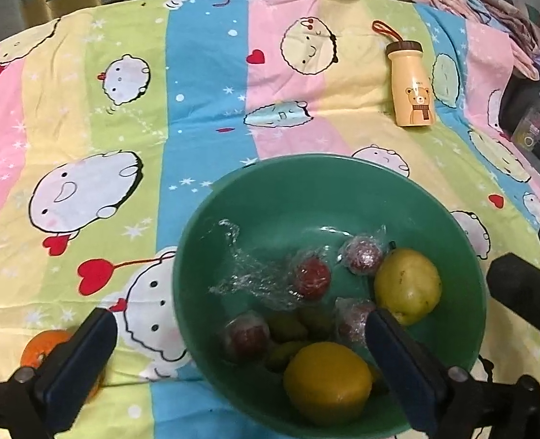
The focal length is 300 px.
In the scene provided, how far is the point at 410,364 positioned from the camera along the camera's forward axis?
7.5 centimetres

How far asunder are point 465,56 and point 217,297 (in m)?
0.635

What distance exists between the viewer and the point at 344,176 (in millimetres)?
241

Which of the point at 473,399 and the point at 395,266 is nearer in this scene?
the point at 473,399

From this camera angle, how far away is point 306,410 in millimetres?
149

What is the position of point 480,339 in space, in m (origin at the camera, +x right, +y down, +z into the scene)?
(0.128, 0.070, 0.134)

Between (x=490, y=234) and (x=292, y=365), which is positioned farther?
(x=490, y=234)

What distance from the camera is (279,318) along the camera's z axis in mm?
211

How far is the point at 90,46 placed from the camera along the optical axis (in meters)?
0.325

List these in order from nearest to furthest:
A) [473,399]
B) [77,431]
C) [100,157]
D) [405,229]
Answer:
[473,399]
[77,431]
[405,229]
[100,157]

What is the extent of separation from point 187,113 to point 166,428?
0.405 metres

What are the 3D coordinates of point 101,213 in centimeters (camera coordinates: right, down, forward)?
(-18.7, -0.7, 29.2)

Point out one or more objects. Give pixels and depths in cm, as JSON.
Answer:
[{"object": "orange-yellow citrus", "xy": [325, 382], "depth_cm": 15.0}, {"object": "yellow-green pear", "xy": [408, 285], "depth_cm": 19.1}, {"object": "small orange", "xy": [42, 343], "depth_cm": 15.1}, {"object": "yellow bear-print bottle", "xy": [410, 91], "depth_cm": 38.8}, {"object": "green bowl", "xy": [292, 180], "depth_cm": 23.9}]

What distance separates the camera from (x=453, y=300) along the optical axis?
18.4cm

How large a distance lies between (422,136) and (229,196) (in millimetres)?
360

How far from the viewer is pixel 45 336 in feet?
0.520

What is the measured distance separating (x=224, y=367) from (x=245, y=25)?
0.436m

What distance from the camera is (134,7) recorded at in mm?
336
